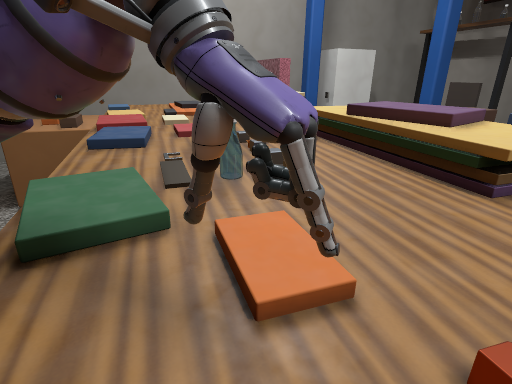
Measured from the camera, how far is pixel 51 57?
8.90 inches

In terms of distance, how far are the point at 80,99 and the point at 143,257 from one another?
23.0 cm

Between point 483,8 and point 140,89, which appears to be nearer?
point 140,89

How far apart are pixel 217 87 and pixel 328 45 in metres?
4.939

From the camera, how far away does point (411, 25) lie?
4877 mm

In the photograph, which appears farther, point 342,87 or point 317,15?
point 342,87

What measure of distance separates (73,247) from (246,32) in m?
4.287

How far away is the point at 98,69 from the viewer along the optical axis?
0.813 feet

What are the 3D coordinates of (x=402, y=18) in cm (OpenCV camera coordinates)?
(226.8, -268.6, 478.5)

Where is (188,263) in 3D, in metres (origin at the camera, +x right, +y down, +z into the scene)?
(-0.090, 0.095, 0.411)

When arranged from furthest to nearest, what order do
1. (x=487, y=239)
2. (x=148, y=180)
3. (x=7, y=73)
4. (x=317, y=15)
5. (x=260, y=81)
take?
(x=317, y=15) > (x=148, y=180) > (x=487, y=239) > (x=7, y=73) > (x=260, y=81)

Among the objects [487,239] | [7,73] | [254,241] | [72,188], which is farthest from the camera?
[72,188]

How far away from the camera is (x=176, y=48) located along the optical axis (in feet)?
0.689

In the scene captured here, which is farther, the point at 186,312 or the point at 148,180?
the point at 148,180

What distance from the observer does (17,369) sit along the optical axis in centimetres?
26.2

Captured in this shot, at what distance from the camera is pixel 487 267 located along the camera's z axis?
41.0cm

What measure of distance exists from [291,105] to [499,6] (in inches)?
216.70

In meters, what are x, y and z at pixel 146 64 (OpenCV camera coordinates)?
(-1.364, -1.589, 3.852)

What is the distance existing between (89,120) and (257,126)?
3.160 m

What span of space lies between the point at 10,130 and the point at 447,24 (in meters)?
4.000

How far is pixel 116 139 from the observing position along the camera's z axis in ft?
3.329

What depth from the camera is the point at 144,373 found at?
0.259m

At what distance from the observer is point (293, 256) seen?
1.266 ft
